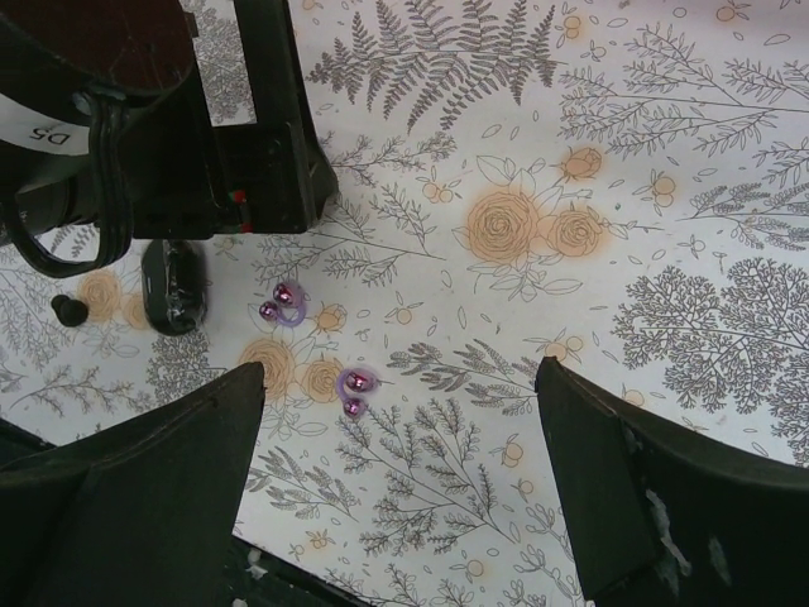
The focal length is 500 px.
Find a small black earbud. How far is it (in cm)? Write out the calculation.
Position in the image: (71, 310)
Endpoints: (55, 296), (82, 323)
Size in the image = sqrt((82 - 55)**2 + (323 - 296)**2) = 38 px
Actual size ~ 2.7 cm
Distance = focal length * actual size / size in the image = 500 * 2.7 / 38 = 35.5 cm
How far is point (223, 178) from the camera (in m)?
0.226
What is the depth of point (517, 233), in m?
0.285
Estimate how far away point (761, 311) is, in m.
0.251
